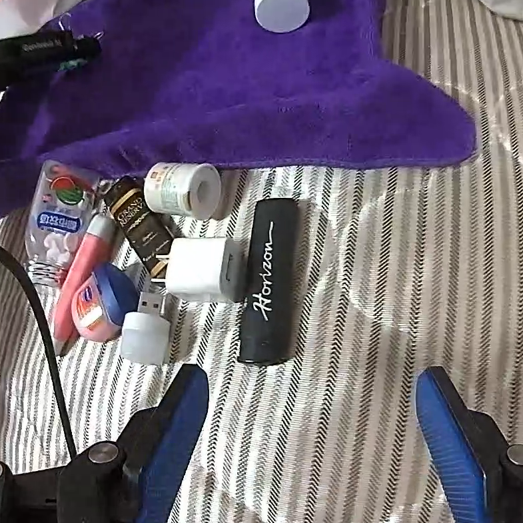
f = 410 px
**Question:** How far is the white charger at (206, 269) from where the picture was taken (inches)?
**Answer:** I'd say 6.9 in.

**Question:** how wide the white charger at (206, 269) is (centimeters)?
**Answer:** About 3.7 cm, judging by the image.

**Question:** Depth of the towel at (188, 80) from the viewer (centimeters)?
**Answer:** I'd estimate 25.2 cm.

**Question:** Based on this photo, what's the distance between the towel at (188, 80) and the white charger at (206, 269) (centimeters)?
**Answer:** My estimate is 15.6 cm.

